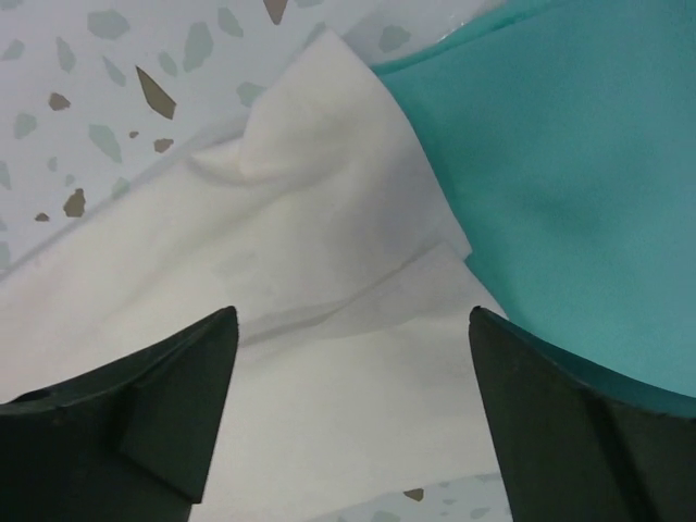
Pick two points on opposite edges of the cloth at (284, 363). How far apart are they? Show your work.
True size ≈ 23.4 cm
Endpoints: (147, 184), (383, 492)
Size in pixels = √((383 - 147)² + (492 - 184)²) = 388 px
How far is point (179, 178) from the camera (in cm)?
21.8
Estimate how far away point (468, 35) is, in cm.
17.9
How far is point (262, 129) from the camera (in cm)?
20.2
